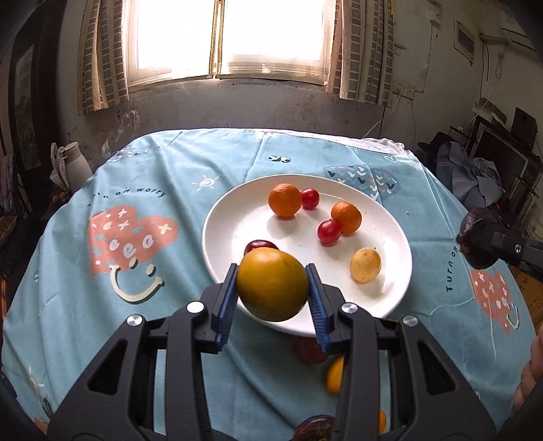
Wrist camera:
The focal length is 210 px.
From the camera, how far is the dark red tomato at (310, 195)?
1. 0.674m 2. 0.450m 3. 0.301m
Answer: 3
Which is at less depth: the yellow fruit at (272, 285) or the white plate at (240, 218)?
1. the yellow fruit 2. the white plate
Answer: 1
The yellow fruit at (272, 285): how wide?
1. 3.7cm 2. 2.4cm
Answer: 1
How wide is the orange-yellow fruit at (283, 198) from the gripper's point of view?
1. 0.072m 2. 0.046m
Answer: 2
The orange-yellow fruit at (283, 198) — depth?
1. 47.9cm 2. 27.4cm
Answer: 2
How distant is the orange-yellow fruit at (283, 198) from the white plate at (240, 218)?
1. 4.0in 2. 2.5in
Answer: 2
